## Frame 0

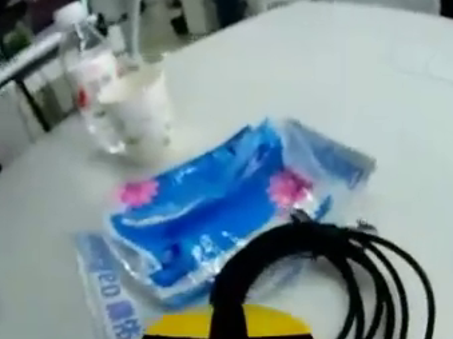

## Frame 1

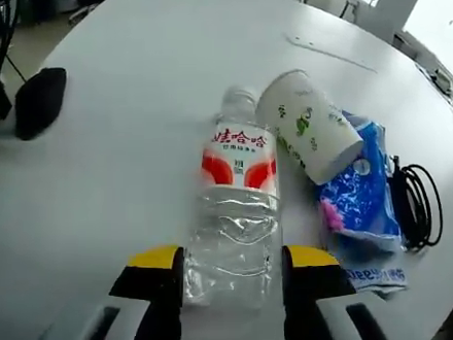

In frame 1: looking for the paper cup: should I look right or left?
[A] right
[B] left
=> A
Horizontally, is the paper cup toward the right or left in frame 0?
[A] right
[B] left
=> B
